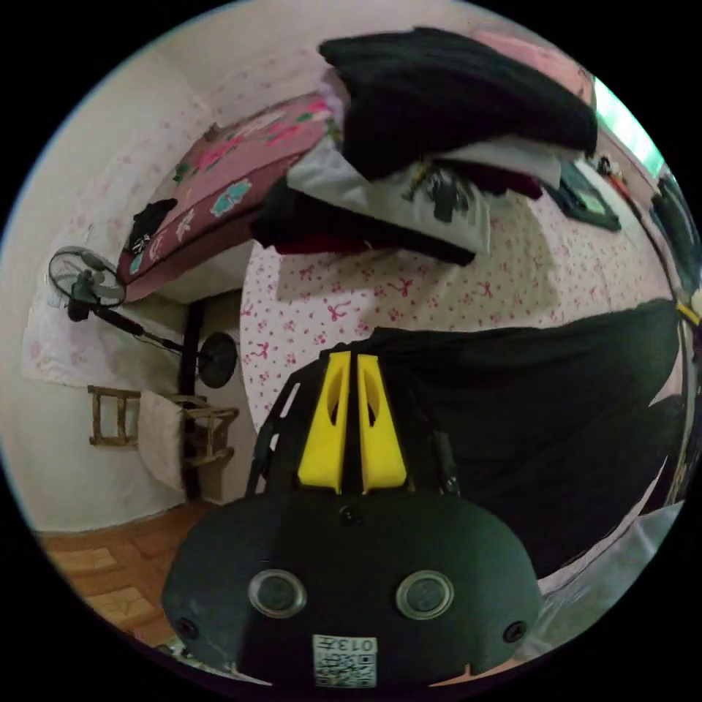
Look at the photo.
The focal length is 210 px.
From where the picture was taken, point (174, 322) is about 1285 mm away.
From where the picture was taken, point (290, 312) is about 325 mm away.
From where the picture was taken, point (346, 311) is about 304 mm away.
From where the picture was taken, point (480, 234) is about 213 mm away.
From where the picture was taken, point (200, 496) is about 1294 mm away.
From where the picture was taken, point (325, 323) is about 308 mm away.
